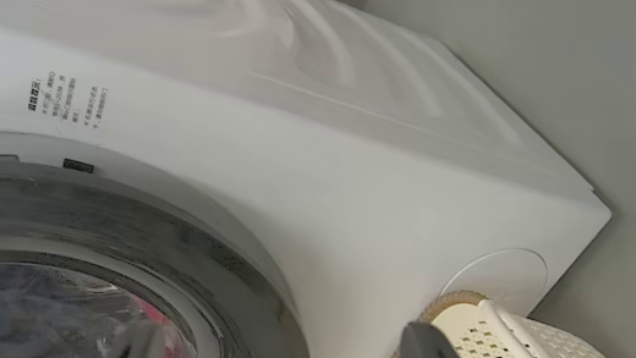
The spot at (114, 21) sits 0.414m from the camera.
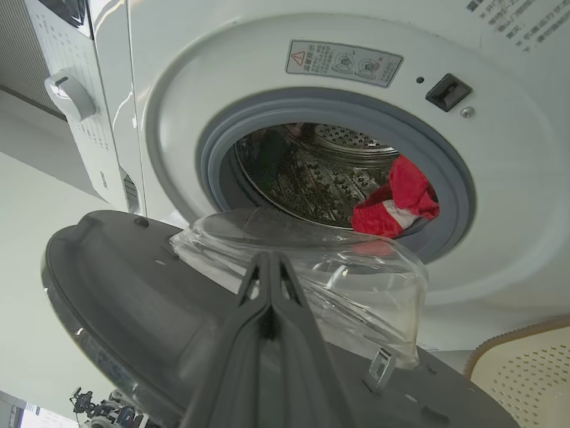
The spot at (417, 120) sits 0.228m from the camera.
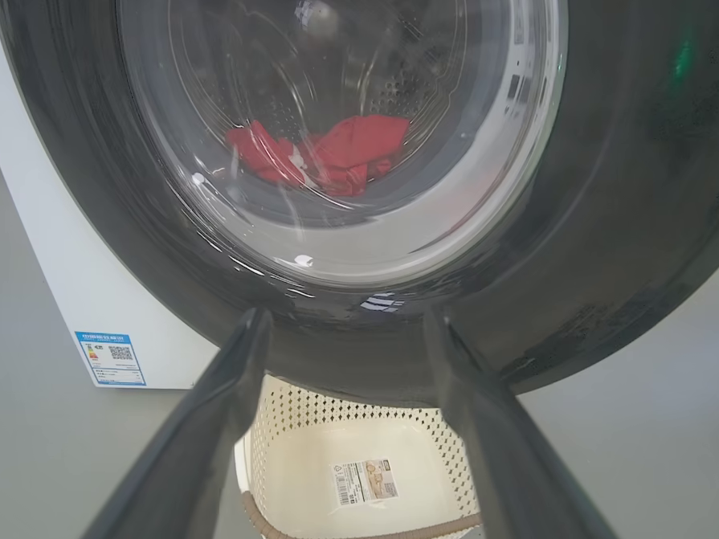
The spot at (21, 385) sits 0.558m from the camera.
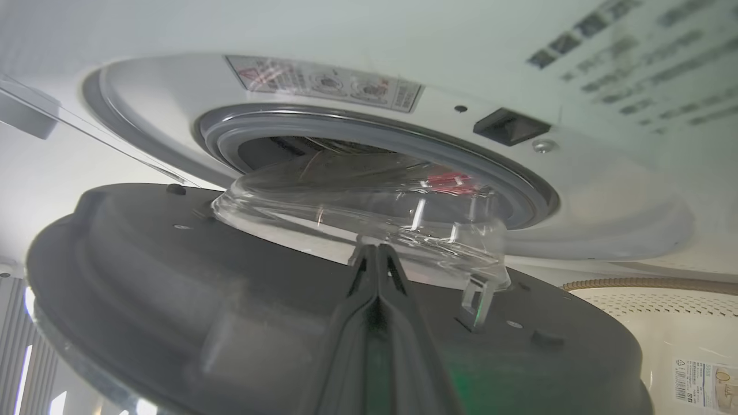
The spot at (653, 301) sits 0.344m from the camera.
